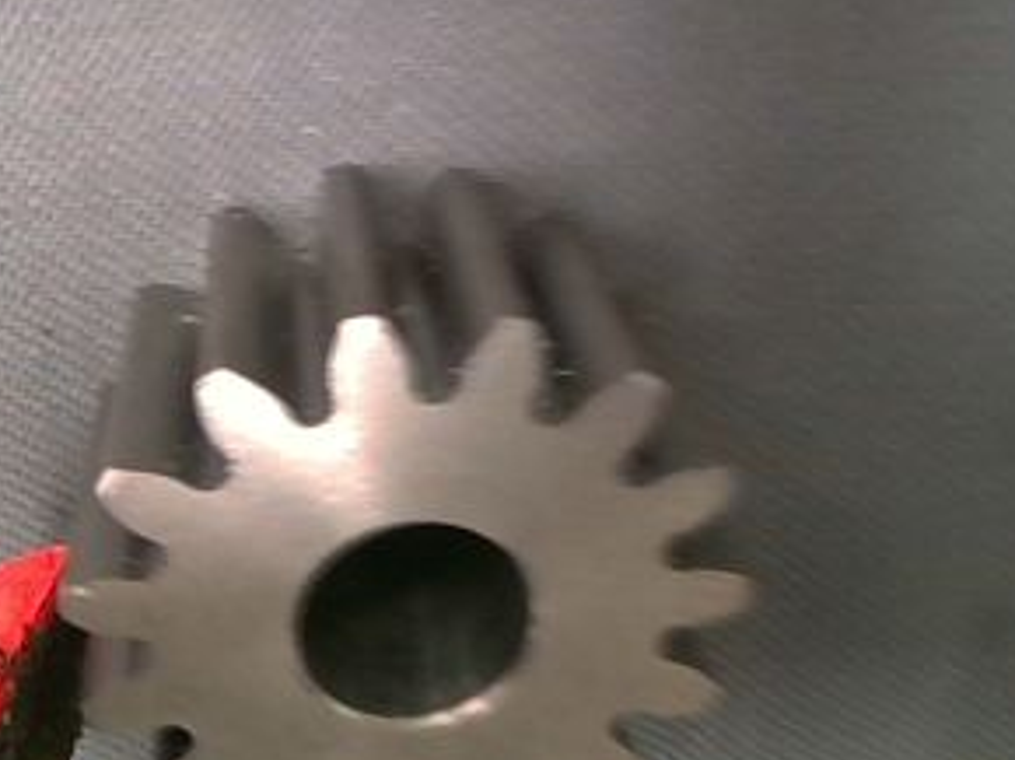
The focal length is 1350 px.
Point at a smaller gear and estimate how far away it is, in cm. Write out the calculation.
Pixel: (397, 583)
Endpoints: (94, 716), (642, 364)
Span in the image = √((642 - 94)² + (716 - 364)²) = 651 px
Real span ≈ 3.9 cm
Distance = focal length · real span / span in the image = 1350 · 3.9 / 651 = 8.1 cm
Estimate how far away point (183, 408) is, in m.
0.084
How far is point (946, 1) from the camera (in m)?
0.098
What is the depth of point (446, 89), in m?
0.095
